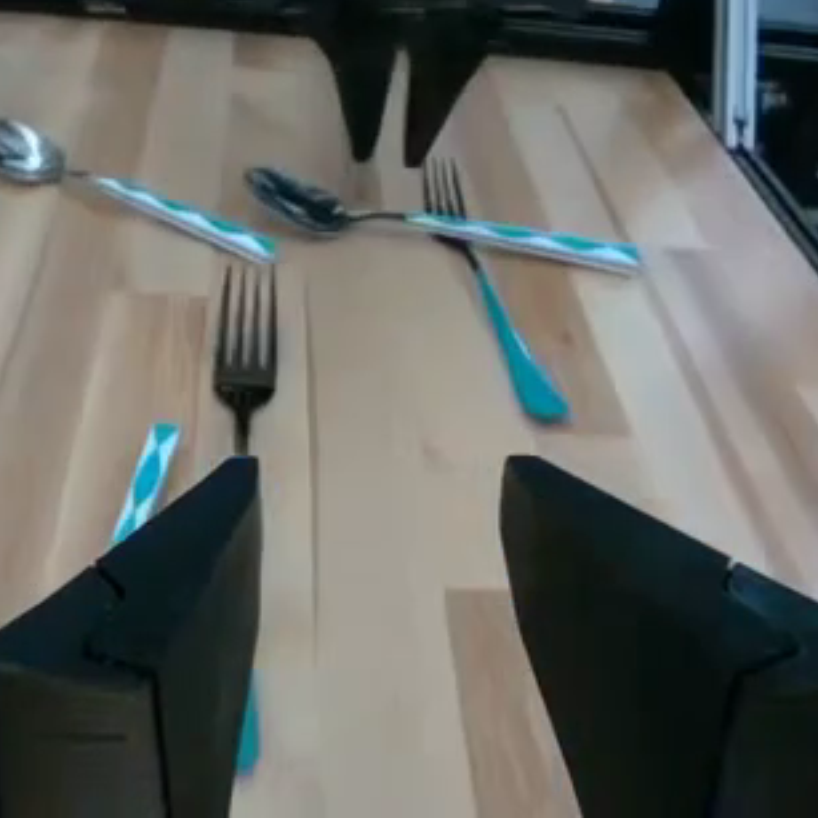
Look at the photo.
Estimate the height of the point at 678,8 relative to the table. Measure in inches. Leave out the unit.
1.7

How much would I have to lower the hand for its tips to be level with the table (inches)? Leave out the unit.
6.4

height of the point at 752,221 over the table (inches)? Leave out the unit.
0.0

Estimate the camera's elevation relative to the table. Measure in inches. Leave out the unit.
9.8

